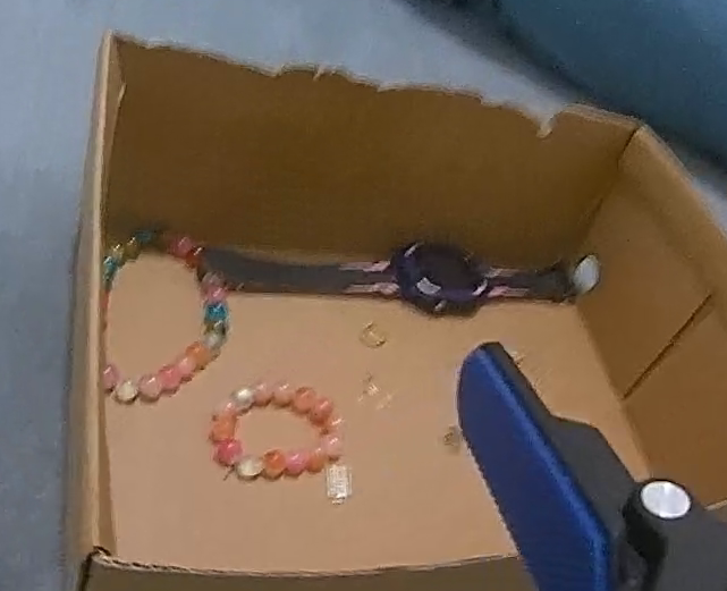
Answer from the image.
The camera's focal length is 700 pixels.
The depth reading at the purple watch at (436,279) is 37 centimeters.
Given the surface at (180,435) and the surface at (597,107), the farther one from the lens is the surface at (597,107).
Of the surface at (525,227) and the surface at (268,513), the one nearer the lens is the surface at (268,513).
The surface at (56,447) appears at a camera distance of 24 centimeters.
